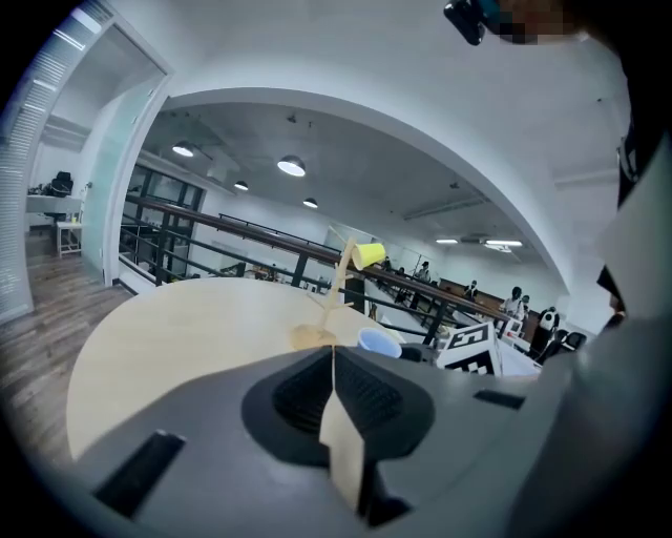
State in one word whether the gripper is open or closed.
Closed

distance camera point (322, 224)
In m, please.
6.16 metres

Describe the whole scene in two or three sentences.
A dark gripper reaches over a light wooden round table that holds a wooden stand with a yellow cup on it, a light blue cup and a black-and-white marker. Behind the table, a railing overlooks a large indoor workspace with people and round ceiling lamps. A doorway on the left leads to another room with a desk and a chair.

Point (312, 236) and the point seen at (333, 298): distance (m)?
6.06 metres

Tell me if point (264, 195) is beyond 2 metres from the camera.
Yes

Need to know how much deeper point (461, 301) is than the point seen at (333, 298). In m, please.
0.76 metres

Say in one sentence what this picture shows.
A fisheye view from a gripper shows a round wooden table with a yellow cup hanging on a wooden rack and a blue cup beside it, in a bright office with a railing.

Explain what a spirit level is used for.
A spirit level is used to check whether a surface is perfectly horizontal or vertical.

